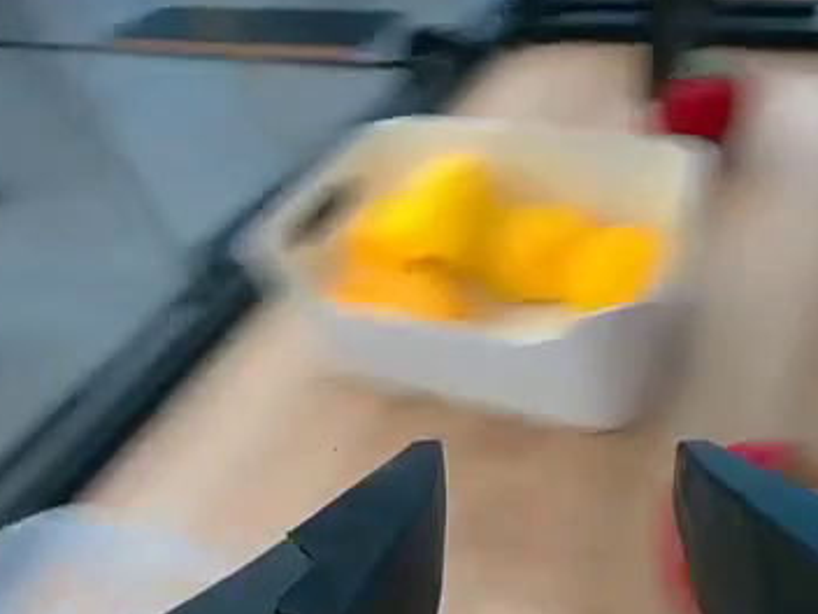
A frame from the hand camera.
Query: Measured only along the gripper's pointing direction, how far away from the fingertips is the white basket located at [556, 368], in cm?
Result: 20 centimeters
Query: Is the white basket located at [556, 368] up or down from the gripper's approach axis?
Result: down
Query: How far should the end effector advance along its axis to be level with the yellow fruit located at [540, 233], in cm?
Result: 29 centimeters
